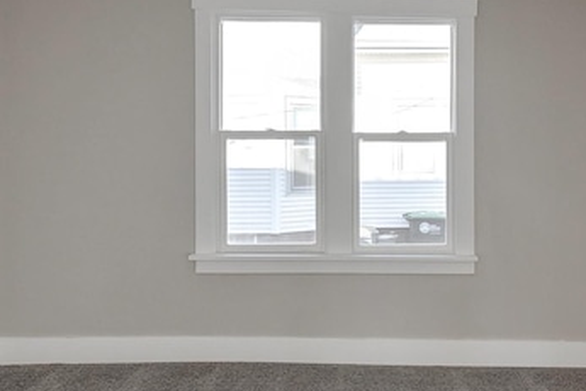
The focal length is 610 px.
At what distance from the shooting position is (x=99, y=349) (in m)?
4.12

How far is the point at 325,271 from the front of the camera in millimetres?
4000

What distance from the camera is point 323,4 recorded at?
386 centimetres

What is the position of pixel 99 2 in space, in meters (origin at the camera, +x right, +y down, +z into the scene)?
(-1.23, -1.24, 3.96)

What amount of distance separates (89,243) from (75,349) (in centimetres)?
67

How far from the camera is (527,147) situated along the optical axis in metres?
3.87

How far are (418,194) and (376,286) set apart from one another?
2.16 feet

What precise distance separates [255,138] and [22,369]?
78.9 inches

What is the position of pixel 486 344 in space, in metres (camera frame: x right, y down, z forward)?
(1.26, 0.95, 3.95)

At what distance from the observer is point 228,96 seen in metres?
4.01

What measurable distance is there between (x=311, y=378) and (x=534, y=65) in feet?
7.94

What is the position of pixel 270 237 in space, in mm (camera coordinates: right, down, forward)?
(-134, 261, 4041)

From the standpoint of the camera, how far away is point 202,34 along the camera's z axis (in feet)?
12.9

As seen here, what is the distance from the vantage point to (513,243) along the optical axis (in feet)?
12.9

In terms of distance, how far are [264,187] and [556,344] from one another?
2148mm

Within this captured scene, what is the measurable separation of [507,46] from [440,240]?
4.42 feet

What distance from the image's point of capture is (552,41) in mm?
3806

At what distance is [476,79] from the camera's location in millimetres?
3859
